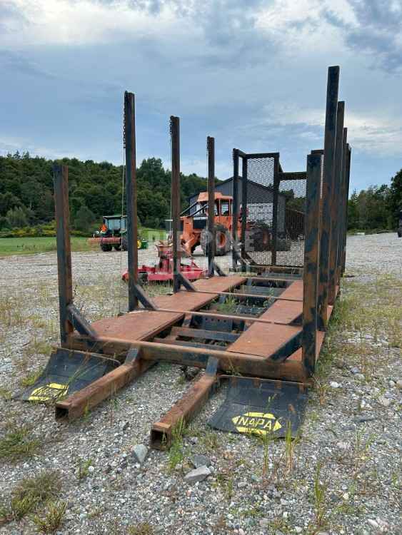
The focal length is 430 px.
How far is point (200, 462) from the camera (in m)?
2.275
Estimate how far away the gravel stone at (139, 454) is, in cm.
234.0
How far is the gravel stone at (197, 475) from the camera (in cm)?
215.2
